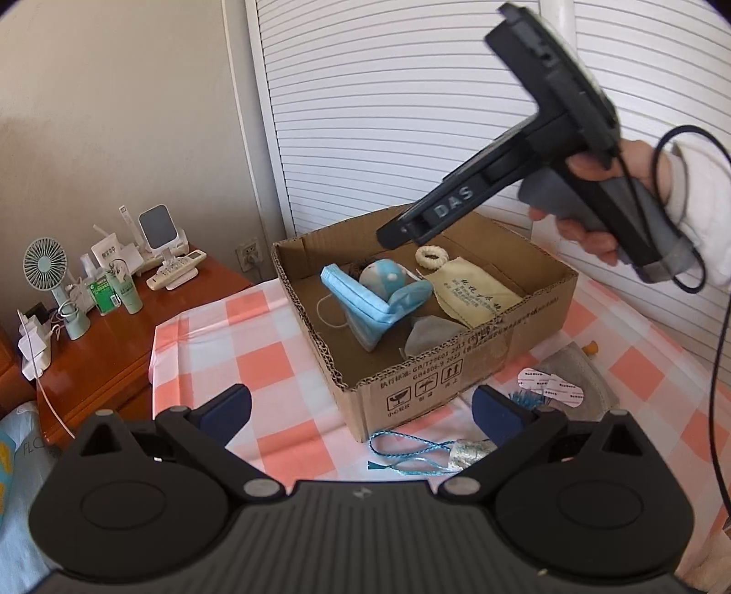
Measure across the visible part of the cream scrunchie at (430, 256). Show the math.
Real size ≈ 4.3 cm
Opposite edges: (415, 257), (448, 257)
Size in the image = 448 − 415 = 33 px
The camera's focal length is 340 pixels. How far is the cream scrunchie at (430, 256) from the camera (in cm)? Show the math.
Depth = focal length × real size / size in the image = 340 × 4.3 / 33 = 44.3 cm
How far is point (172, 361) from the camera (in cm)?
36.1
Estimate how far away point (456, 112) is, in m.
0.51
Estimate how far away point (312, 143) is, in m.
0.79
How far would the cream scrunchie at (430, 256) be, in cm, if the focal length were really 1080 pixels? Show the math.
Depth = focal length × real size / size in the image = 1080 × 4.3 / 33 = 140.7 cm
